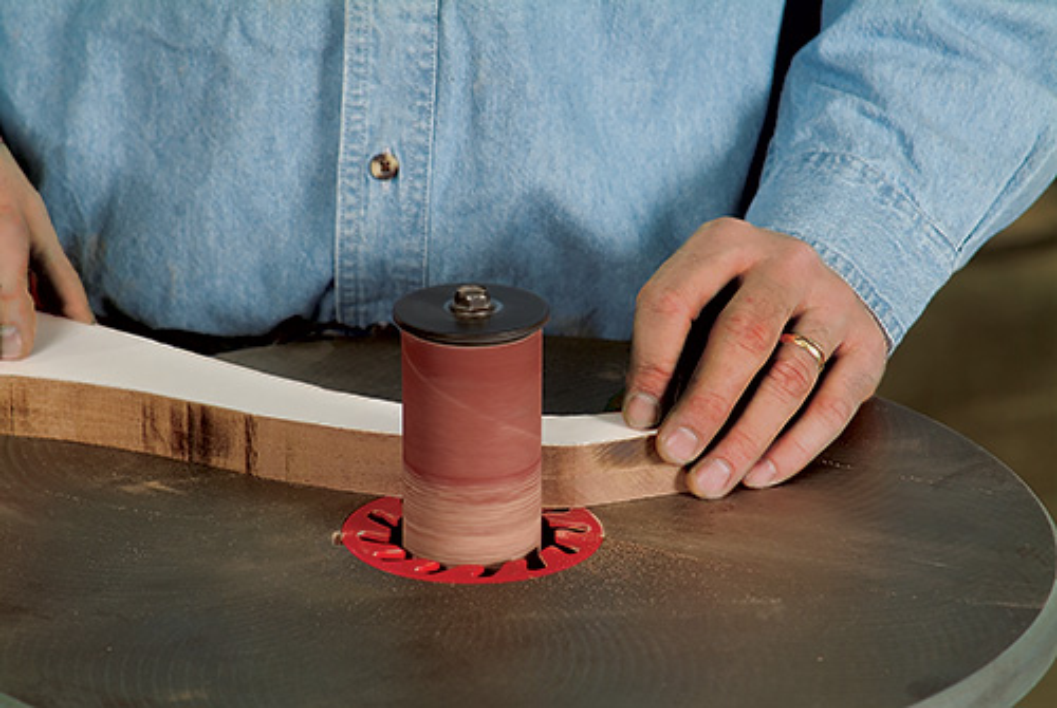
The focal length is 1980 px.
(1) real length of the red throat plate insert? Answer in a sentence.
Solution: I'd guess 3.7in.
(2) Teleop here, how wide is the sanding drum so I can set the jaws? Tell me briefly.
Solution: 1.9in wide.
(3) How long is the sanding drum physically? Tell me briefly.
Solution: Roughly 3.8in.
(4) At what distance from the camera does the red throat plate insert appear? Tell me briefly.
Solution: Estimated at 27.7in.
